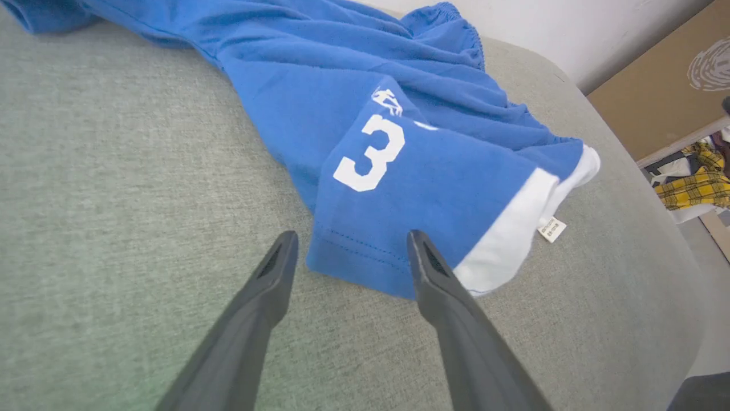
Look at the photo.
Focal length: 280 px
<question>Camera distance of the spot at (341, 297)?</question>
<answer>Around 13.0 centimeters.</answer>
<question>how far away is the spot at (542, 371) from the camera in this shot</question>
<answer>Roughly 16.4 centimeters from the viewpoint.</answer>
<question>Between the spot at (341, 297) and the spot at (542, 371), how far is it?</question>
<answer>Roughly 13.5 centimeters.</answer>
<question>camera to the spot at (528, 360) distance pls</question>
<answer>Approximately 16.3 centimeters.</answer>
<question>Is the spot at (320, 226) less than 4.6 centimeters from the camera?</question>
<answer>no</answer>
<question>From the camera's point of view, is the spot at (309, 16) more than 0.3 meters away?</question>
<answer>no</answer>
